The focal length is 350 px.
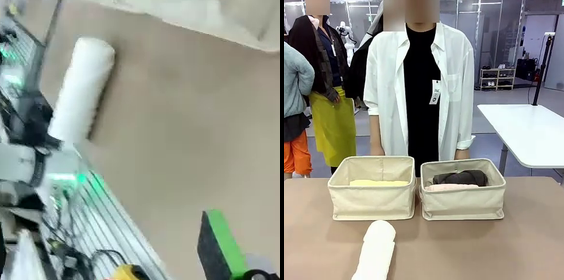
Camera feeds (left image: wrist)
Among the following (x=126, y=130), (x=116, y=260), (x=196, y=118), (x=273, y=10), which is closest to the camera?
(x=273, y=10)

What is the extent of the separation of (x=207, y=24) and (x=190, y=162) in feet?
0.61

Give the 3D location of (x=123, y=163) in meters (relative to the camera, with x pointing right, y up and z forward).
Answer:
(-0.028, -0.042, 0.621)

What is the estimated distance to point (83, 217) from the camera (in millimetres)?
1011

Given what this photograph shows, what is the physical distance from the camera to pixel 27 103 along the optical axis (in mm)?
2001

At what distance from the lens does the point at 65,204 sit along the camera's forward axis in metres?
1.06

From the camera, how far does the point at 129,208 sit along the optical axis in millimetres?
582

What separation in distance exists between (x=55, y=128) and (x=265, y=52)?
0.45 meters

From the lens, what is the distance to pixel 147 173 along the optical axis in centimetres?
55.8

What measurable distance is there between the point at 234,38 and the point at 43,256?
1042 millimetres

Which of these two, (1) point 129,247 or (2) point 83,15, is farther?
(2) point 83,15

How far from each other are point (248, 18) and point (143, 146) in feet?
0.96

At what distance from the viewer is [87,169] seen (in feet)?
3.39

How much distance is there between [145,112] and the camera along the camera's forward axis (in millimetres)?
588

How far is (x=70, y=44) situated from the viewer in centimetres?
94.8

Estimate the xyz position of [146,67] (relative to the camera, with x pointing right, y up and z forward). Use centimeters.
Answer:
(1.2, 12.5, 60.7)

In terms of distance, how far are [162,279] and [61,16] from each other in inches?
32.19

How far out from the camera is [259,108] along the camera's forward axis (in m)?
0.40

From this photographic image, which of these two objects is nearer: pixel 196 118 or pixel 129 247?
pixel 196 118

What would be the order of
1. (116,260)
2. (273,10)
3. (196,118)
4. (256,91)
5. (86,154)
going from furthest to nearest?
(116,260) → (86,154) → (196,118) → (256,91) → (273,10)

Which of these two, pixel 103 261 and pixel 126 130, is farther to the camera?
pixel 103 261

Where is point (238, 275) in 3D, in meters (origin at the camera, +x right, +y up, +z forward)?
(0.030, -0.040, 0.099)

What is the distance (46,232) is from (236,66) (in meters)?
1.00
